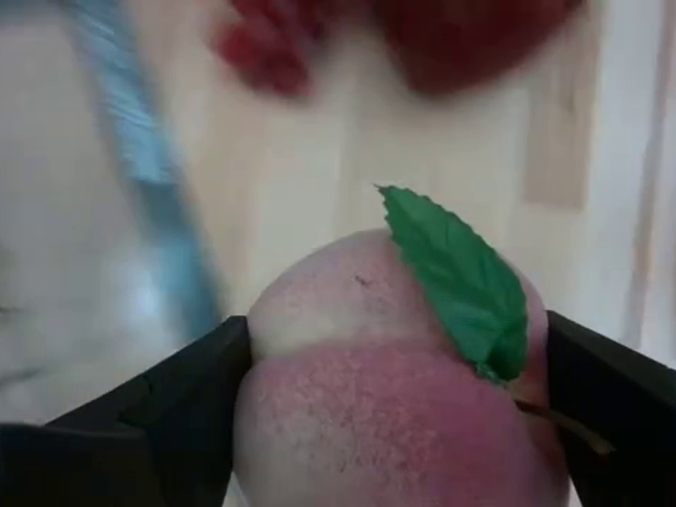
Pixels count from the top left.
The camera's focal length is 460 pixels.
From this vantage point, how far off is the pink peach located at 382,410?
7.4 cm.
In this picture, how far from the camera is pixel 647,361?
7.8 cm.
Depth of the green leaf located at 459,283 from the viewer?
8.4 cm.
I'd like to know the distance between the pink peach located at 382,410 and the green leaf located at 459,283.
2.7 cm.
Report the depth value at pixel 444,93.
23.6 cm.
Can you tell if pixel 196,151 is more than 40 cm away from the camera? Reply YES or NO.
NO.
